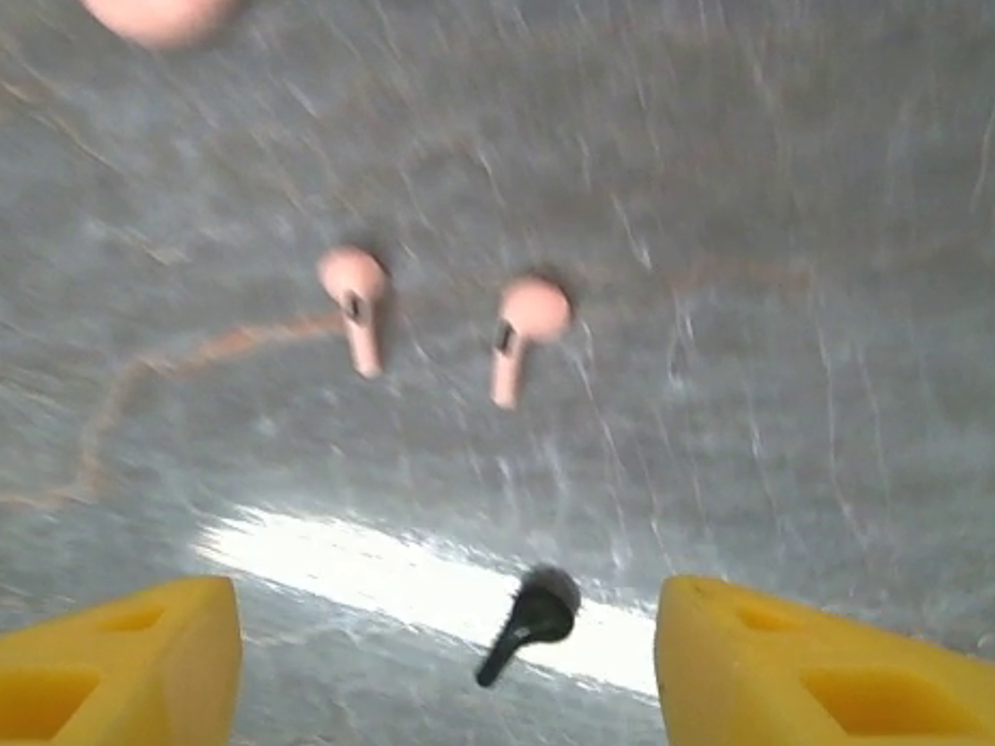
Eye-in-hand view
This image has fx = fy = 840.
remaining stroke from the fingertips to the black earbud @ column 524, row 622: 8.2 cm
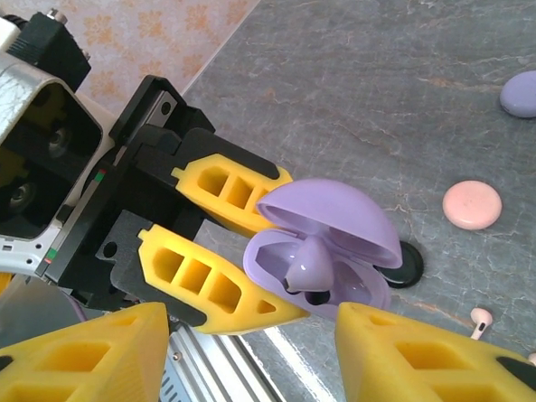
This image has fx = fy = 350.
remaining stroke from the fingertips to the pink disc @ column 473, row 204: 22.8 cm
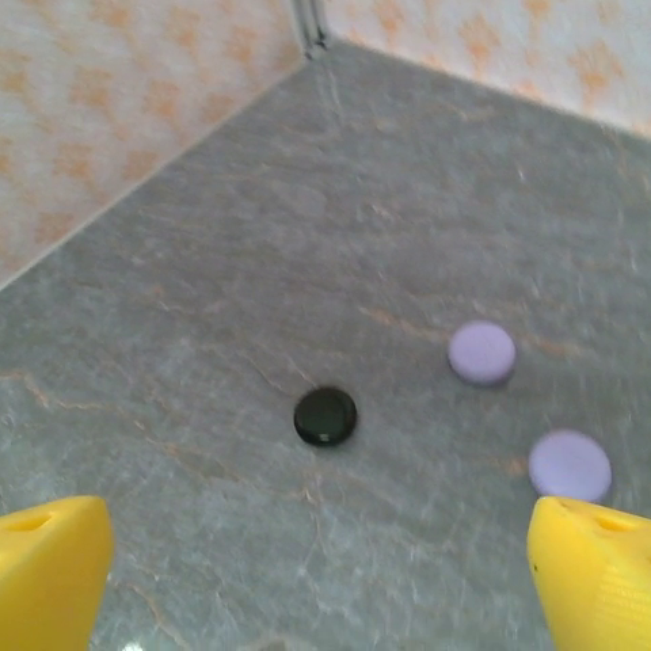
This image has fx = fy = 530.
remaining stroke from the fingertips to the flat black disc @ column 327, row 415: 26.0 cm
